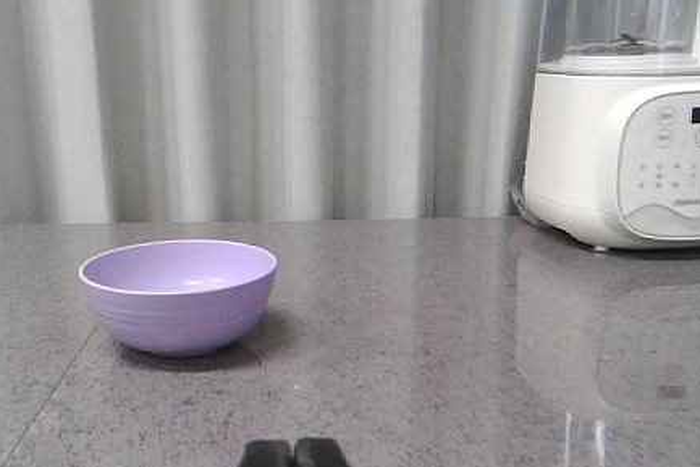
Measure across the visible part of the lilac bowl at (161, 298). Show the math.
Actual size ≈ 11.6 cm
Edge pixels: (88, 298), (267, 298)
Apparent size = 267 − 88 = 179 px
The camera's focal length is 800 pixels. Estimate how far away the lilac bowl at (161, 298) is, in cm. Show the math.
Distance from the camera = focal length × actual size ÷ apparent size = 800 × 11.6 ÷ 179 = 51.8 cm
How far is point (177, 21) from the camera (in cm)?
88.9
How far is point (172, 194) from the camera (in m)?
0.969
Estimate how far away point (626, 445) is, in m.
0.421
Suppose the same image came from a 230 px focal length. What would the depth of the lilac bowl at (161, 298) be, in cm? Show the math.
Distance from the camera = focal length × actual size ÷ apparent size = 230 × 11.6 ÷ 179 = 14.9 cm
